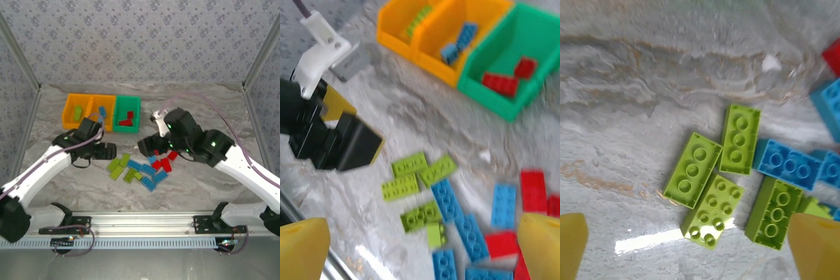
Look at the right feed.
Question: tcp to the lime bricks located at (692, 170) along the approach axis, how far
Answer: Close to 11.1 cm.

